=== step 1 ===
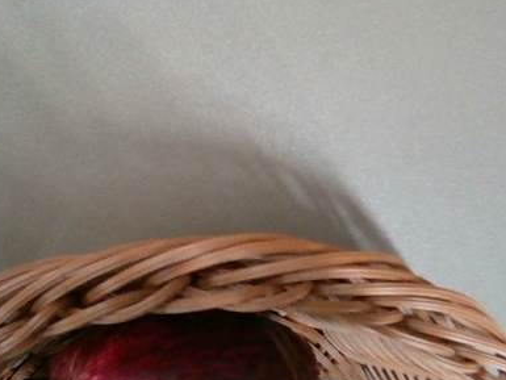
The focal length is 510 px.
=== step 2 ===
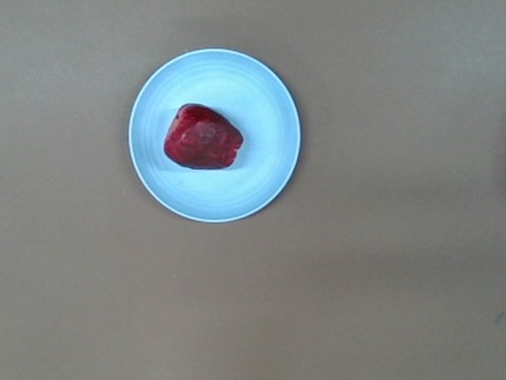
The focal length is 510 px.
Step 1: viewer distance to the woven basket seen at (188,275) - 11.2 centimeters
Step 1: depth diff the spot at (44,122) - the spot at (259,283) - 4.1 centimeters
